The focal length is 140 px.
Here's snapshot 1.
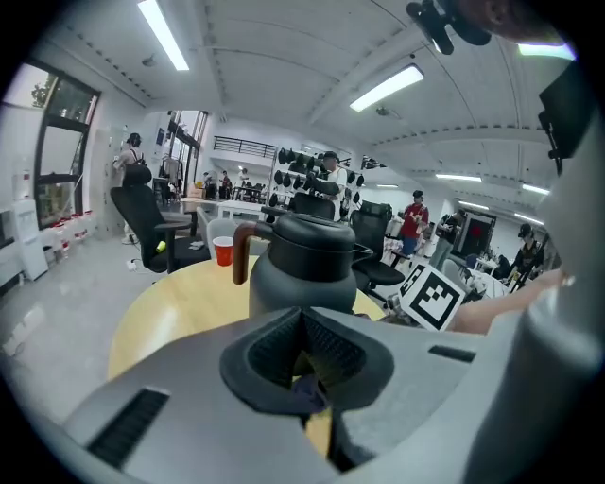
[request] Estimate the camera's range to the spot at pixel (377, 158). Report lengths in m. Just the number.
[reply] 3.71
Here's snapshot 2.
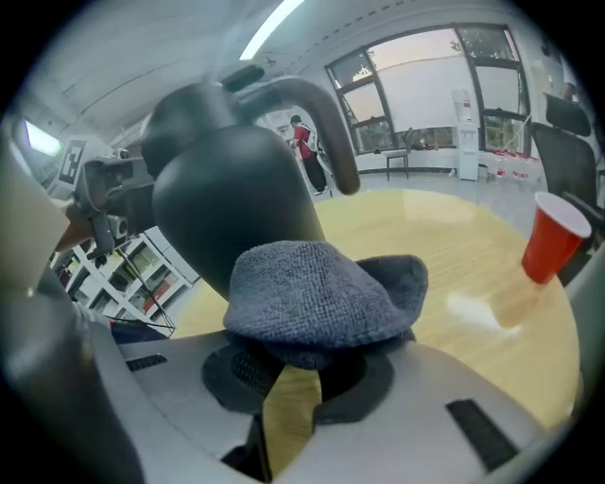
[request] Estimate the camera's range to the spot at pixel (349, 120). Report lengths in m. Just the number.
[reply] 2.48
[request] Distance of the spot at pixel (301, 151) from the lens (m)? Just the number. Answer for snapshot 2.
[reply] 2.34
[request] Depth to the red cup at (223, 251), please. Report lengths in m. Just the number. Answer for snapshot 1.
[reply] 0.40
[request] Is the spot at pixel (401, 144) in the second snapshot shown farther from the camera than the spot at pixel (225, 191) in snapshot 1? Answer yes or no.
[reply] No
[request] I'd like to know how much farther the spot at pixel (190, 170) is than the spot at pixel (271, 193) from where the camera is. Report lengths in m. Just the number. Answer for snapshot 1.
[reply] 2.79
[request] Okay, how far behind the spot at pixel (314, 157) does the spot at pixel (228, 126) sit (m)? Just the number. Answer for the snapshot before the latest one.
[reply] 3.46
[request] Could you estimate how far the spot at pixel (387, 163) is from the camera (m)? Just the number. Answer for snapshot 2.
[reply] 2.12
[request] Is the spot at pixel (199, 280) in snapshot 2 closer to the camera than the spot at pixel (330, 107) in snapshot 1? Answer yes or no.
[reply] Yes
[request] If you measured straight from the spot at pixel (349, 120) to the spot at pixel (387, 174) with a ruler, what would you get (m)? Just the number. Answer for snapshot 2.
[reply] 1.50
